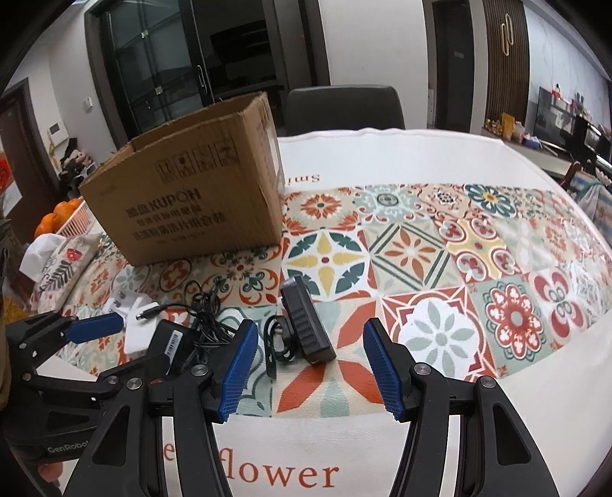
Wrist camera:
Relative to the camera, the spot at pixel column 152, row 325 sits at a depth of 17.9 cm.
The direct distance between the black adapter at column 308, row 325 and the spot at pixel column 193, row 389 works out to 10.5 cm.
The segment joining the spot at pixel column 444, row 273 and the spot at pixel column 152, row 325 has a length of 28.4 cm.
